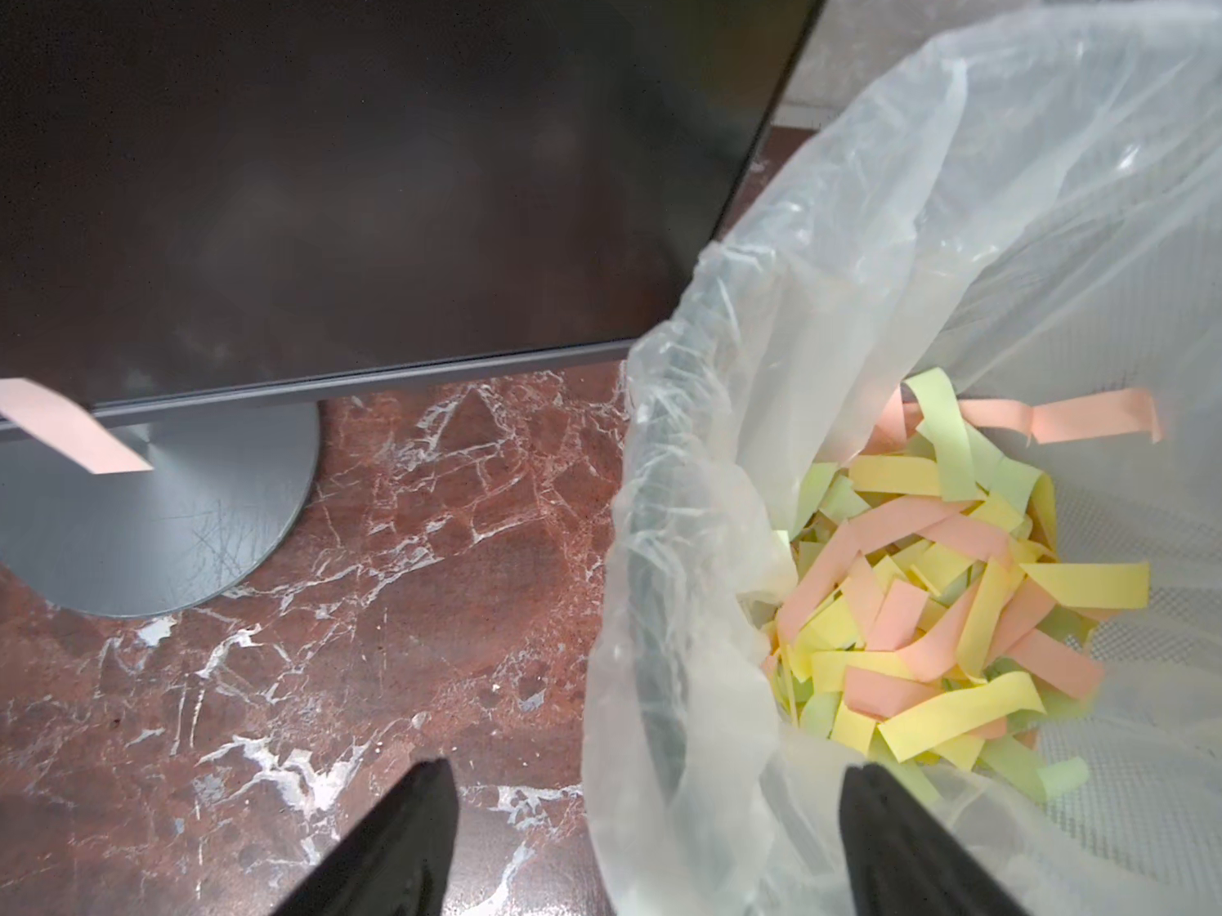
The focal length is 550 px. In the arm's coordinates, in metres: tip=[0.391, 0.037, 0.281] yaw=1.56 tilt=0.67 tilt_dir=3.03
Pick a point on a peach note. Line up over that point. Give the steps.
Peach note: pixel (27, 403)
Spot straight below the gripper: (612, 642)
Offset right in the picture ≈ -0.180 m
Offset up in the picture ≈ 0.080 m
Picture right, in the arm's axes = (cos(yaw), sin(yaw)) = (cos(1.56), sin(1.56)) = (0.011, 1.000)
Picture up, in the arm's axes = (-sin(yaw), cos(yaw)) = (-1.000, 0.011)
Move = offset right × picture right + offset up × picture up = -0.180 × (0.011, 1.000) + 0.080 × (-1.000, 0.011) = (-0.082, -0.179) m
Goal = tip + move = (0.391, 0.037) + (-0.082, -0.179) = (0.309, -0.142) m
Distance to move = √((-0.082)² + (-0.179)²) = 0.197 m
Lined up before the move (within 0.02 m)? 0.197 ≥ 0.02, so no
